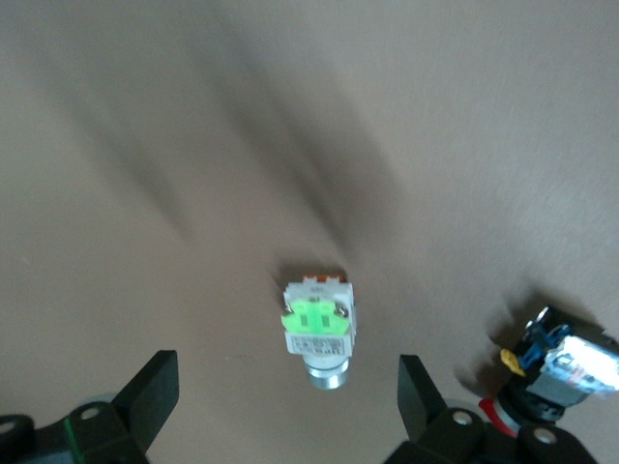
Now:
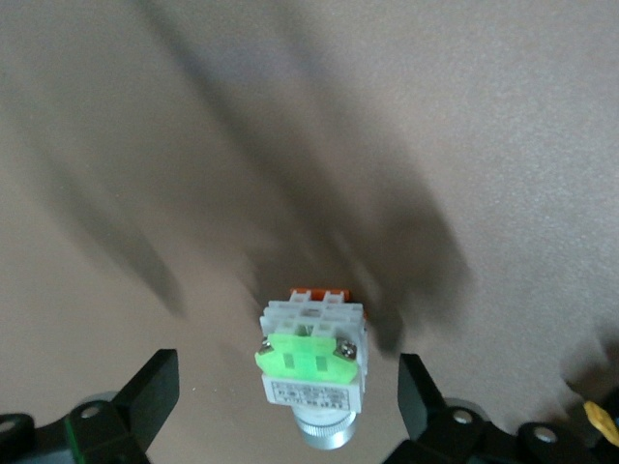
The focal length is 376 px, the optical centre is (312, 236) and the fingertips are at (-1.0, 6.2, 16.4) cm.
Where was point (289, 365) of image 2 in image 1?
[304, 323]
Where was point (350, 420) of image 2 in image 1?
[345, 365]
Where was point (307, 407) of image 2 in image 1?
[315, 354]
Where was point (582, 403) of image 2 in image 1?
[500, 351]
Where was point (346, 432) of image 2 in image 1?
[342, 374]
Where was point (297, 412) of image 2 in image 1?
[307, 360]
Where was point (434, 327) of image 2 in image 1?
[401, 300]
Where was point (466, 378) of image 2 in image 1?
[424, 338]
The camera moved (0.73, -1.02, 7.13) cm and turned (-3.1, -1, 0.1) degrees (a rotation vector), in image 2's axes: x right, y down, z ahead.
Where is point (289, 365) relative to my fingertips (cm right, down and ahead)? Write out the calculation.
In image 1: (304, 323)
Lens distortion: small
Corrected for the turn = (304, 323) rotated by (3.1, 1, -0.1) degrees = (311, 302)
Parallax in y = 302 - 365 = -63 px
Pixels from centre = 302 - 236 = 66 px
Depth = (focal length * move down - pixels from centre * move ahead) / parallax = (376 * (-1.02) - 66 * 7.13) / (-63) = (-383.52 - 470.58) / (-63) = -854.1 / (-63) = 13.6 cm
Right of the camera = (x - centre x) * depth / focal length = (289 - 312) * 13.6 / 376 = -0.8 cm
Down from the camera = (y - centre y) * depth / focal length = (365 - 236) * 13.6 / 376 = 4.7 cm
From the fingertips = (right, down, depth) - fingertips = (-0.8, 4.7, 13.6) - (-1.0, 6.2, 16.4) = (0.2, -1.5, -2.8) cm
If I closed now, would that point be between the fingertips? maybe
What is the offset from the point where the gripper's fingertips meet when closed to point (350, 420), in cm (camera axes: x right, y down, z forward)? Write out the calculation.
In image 1: (345, 365)
Lens distortion: small
Corrected for the turn = (345, 365) rotated by (3.1, 1, -0.1) degrees = (351, 343)
Parallax in y = 343 - 420 = -77 px
Pixels from centre = 343 - 236 = 107 px
Depth = (focal length * move down - pixels from centre * move ahead) / parallax = (376 * (-1.02) - 107 * 7.13) / (-77) = (-383.52 - 762.91) / (-77) = -1146.43 / (-77) = 14.9 cm
Right of the camera = (x - centre x) * depth / focal length = (350 - 312) * 14.9 / 376 = 1.5 cm
Down from the camera = (y - centre y) * depth / focal length = (420 - 236) * 14.9 / 376 = 7.3 cm
From the fingertips = (right, down, depth) - fingertips = (1.5, 7.3, 14.9) - (-1.0, 6.2, 16.4) = (2.5, 1.1, -1.5) cm
If I closed now, would that point be between the fingertips? maybe
